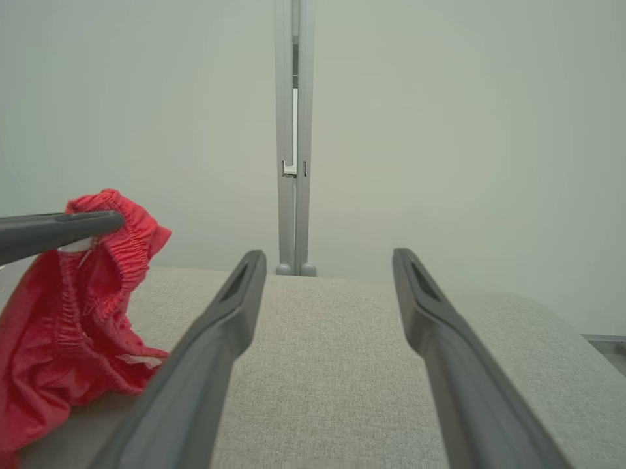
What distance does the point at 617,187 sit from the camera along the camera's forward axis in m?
0.652

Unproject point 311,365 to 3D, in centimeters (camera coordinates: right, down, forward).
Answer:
(-0.1, 12.4, 30.2)

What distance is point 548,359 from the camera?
0.332 metres

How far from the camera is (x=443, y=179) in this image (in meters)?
0.670

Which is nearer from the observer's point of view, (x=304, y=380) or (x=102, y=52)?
(x=304, y=380)

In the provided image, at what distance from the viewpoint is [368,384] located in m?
0.286

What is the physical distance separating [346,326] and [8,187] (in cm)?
83.4

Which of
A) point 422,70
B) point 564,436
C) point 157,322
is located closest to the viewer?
point 564,436

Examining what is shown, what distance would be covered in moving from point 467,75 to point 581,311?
0.651 m

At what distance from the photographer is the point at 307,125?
0.652 metres

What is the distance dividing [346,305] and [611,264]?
737 millimetres

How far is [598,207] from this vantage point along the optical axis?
671 millimetres

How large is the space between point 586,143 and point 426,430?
682 millimetres

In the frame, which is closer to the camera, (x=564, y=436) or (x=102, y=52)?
(x=564, y=436)

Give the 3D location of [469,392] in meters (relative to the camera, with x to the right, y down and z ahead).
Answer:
(0.031, 0.032, 0.063)

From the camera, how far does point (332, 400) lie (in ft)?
0.878

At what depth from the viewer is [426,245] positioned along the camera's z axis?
72.7cm
